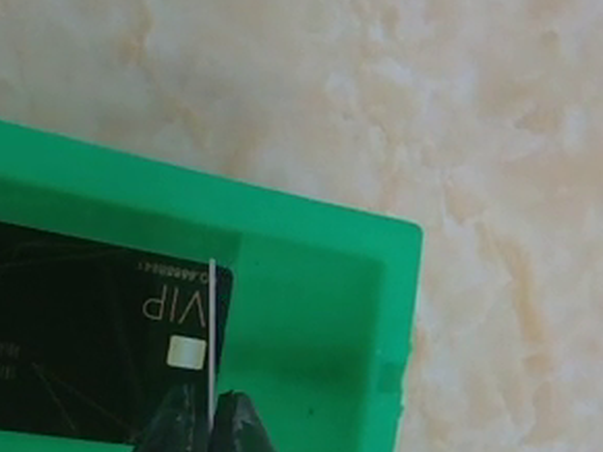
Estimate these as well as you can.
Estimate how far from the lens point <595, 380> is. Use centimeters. 33.9cm.
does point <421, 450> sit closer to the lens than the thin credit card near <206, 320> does Nope.
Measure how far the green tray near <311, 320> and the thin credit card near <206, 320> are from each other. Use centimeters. 4.6cm.
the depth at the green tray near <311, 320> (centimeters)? 21.9cm.
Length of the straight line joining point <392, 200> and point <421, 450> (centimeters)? 8.4cm.
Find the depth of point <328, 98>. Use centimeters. 28.9cm.
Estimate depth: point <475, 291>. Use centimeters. 31.4cm.
